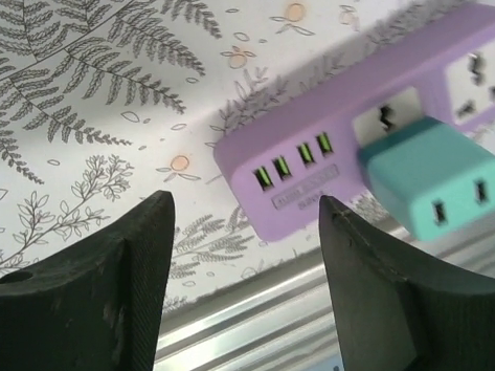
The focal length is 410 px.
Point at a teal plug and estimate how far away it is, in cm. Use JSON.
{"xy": [435, 180], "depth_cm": 15.2}
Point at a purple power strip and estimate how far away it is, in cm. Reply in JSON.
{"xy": [460, 70], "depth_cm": 18.7}
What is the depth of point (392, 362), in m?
0.071
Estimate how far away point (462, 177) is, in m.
0.151
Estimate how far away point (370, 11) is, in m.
0.196
